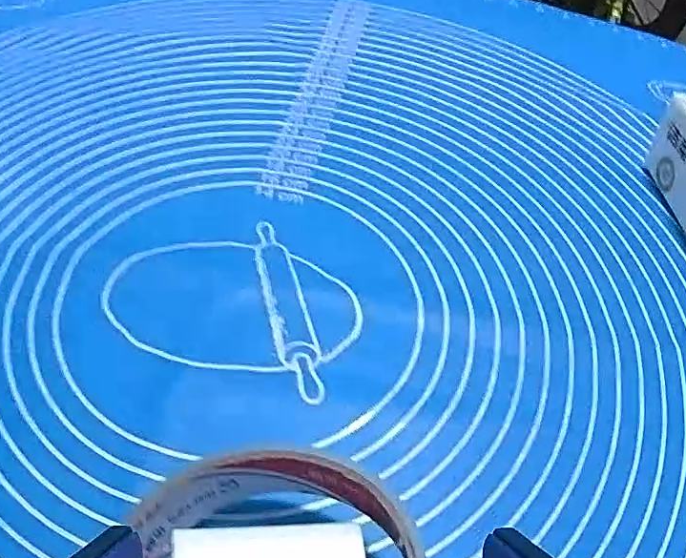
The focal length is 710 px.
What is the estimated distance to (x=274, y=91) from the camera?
0.371 metres

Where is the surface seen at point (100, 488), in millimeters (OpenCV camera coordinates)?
(-77, 65, 208)

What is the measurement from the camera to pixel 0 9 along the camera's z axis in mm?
436

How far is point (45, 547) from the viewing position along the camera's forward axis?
191 mm

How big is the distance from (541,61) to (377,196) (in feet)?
0.619

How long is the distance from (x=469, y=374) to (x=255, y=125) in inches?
6.72

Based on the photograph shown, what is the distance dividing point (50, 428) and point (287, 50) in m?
0.269

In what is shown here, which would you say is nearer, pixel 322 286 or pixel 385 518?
pixel 385 518

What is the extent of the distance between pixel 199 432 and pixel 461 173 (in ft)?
0.595

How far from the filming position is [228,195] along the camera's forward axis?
0.309 meters

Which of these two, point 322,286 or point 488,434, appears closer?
point 488,434

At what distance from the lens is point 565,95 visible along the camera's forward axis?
1.319 feet

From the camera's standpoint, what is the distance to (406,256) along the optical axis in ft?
0.961

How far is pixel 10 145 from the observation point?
0.326m

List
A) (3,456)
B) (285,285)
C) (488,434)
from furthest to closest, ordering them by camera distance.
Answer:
1. (285,285)
2. (488,434)
3. (3,456)

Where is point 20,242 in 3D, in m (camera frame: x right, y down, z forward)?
(-0.136, -0.018, 0.280)

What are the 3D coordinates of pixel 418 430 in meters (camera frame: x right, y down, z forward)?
(0.026, 0.051, 0.235)

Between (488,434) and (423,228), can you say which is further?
(423,228)

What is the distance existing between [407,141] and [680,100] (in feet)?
0.459

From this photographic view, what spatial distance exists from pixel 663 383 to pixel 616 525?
0.229ft

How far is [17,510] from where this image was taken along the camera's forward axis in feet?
0.652

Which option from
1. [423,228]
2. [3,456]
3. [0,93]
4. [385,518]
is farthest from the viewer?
[0,93]

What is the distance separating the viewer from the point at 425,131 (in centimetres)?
35.7
